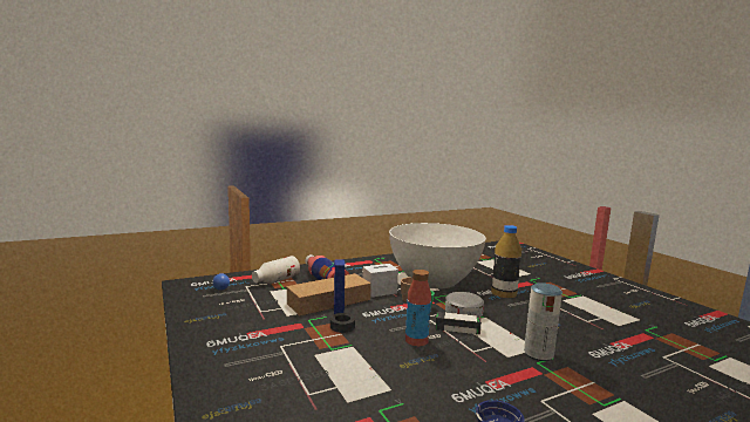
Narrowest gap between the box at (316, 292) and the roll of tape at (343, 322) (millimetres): 63 mm
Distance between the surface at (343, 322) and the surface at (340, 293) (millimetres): 79 mm
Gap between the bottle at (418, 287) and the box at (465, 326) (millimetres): 42 mm
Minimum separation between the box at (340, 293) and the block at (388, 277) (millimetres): 95 mm
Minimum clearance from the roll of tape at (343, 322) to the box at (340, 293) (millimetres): 25 mm
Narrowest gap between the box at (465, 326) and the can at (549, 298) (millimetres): 90 mm
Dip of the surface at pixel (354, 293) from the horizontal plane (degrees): 89°
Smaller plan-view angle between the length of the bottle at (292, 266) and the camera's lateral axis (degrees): 50°
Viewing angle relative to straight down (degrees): 78°
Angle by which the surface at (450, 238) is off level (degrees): 74°
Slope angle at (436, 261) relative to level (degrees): 73°
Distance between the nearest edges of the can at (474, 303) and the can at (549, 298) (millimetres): 136 mm
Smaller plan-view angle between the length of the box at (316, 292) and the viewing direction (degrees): 56°
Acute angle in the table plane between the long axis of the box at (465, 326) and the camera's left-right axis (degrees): 10°
